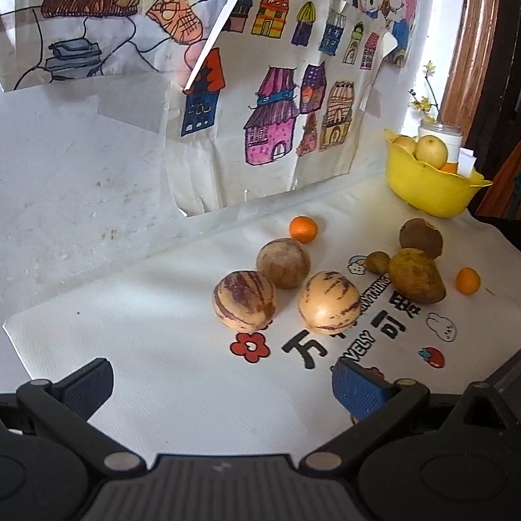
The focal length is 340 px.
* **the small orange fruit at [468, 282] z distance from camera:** 13.8 inches
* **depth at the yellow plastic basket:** 18.5 inches
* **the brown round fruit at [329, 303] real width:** 2.0 inches
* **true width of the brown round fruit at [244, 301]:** 1.9 inches
